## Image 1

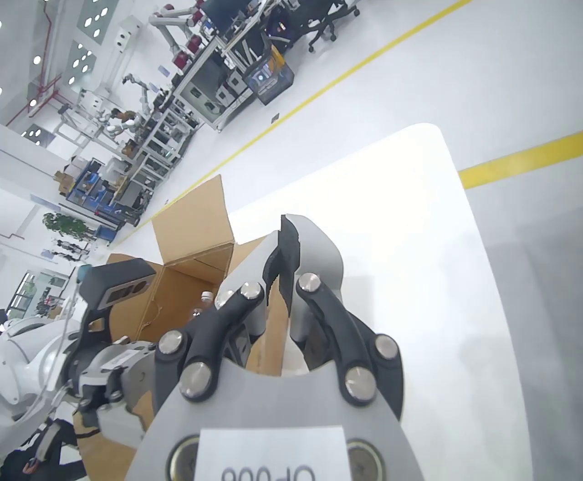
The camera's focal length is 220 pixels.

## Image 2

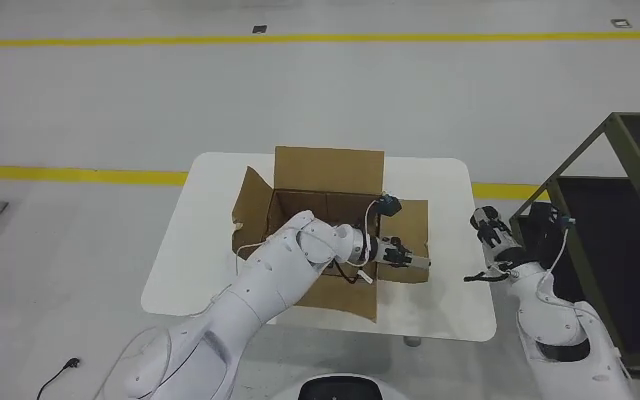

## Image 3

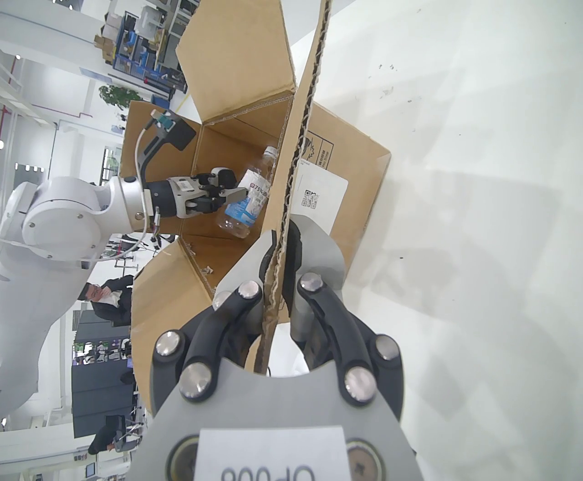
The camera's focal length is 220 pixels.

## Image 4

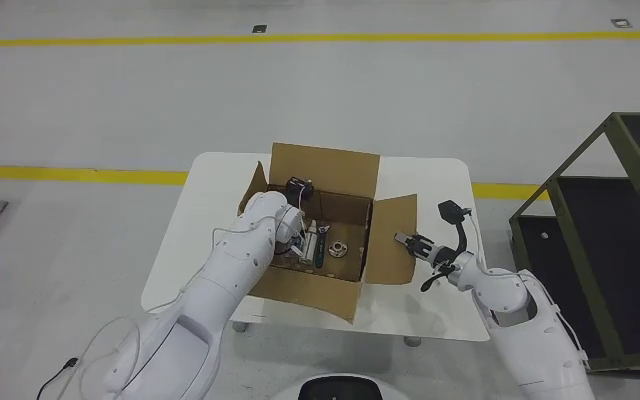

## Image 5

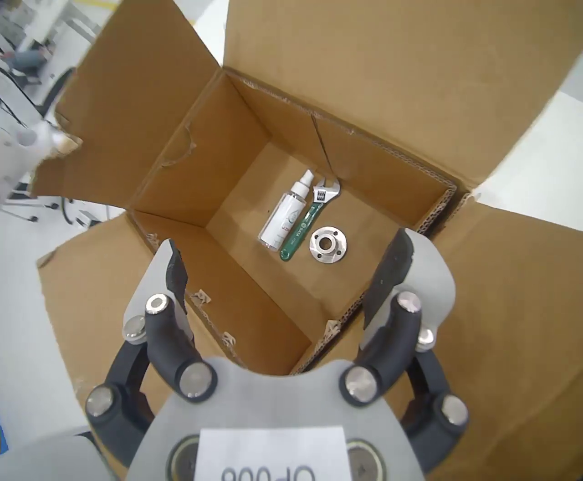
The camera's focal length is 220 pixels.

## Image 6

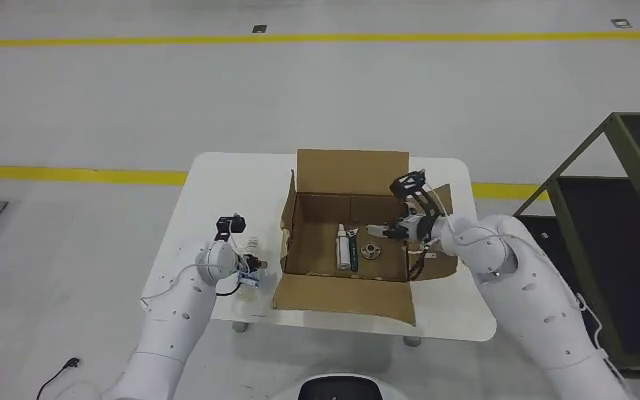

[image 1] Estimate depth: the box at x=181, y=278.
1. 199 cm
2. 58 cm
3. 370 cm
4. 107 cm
2
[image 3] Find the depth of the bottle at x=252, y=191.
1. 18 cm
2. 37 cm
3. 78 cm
2
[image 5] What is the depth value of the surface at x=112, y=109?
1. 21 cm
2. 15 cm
1
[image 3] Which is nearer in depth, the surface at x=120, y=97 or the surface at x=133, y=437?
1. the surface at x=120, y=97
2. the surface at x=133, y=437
2
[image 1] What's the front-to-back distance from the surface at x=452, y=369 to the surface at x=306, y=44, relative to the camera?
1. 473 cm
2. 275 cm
2
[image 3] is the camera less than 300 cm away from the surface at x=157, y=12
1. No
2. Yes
1
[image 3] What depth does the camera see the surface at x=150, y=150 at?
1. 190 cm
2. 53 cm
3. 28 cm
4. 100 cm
3
